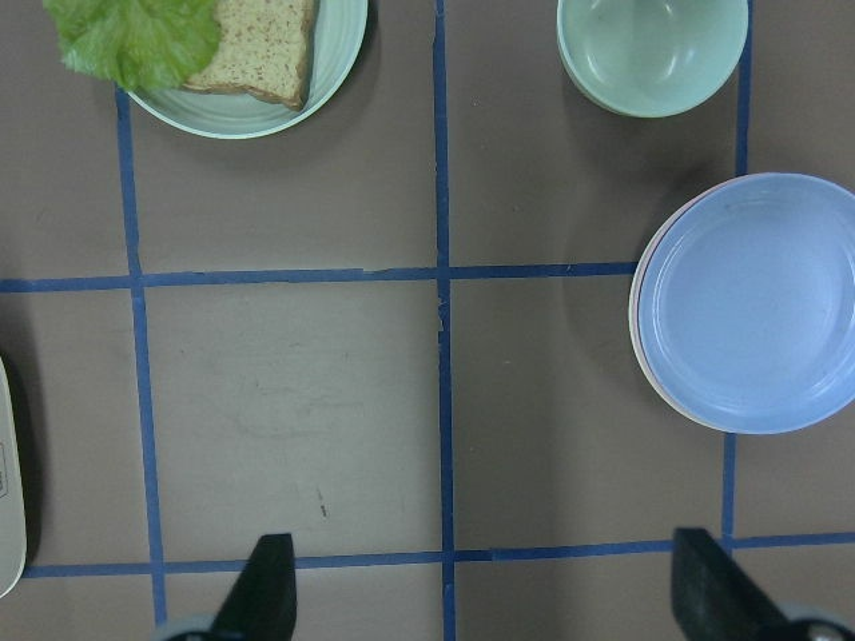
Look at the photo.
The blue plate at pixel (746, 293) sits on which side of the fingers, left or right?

right

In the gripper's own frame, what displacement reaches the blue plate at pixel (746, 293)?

0.240 m right, 0.043 m up, 0.351 m forward

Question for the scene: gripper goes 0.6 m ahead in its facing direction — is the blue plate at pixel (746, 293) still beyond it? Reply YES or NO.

NO

